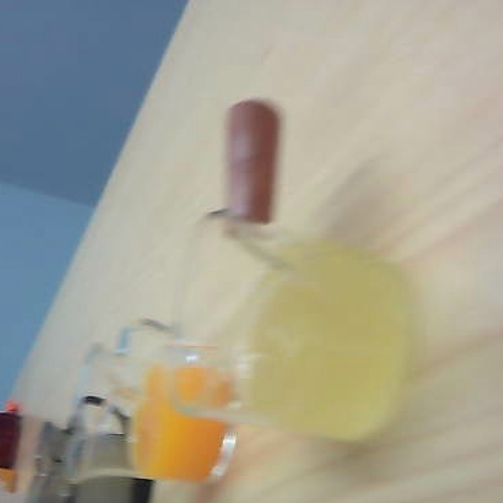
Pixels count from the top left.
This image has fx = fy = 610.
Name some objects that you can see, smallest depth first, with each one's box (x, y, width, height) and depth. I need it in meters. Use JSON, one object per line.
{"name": "glass mug with orange liquid", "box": [162, 101, 250, 340], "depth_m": 0.160}
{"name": "glass mug with orange liquid", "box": [64, 320, 171, 161], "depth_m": 0.286}

